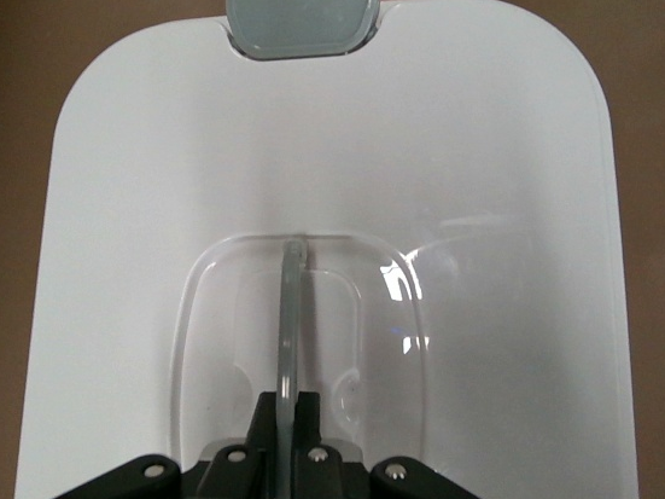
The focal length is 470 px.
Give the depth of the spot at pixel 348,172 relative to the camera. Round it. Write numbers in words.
nineteen centimetres
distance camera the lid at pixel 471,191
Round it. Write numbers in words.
nineteen centimetres
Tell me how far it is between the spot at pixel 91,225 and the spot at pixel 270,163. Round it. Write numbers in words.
eight centimetres
